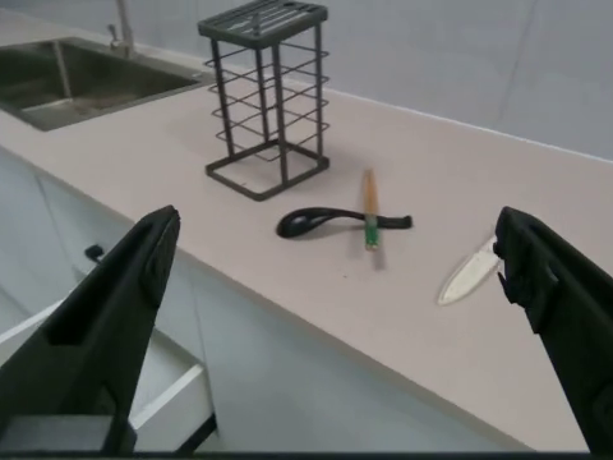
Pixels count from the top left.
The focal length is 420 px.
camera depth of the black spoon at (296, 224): 487mm
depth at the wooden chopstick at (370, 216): 489mm
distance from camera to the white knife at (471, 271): 443mm
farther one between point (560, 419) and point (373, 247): Point (373, 247)
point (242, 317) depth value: 479mm
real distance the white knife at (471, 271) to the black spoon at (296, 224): 201mm
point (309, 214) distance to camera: 489mm
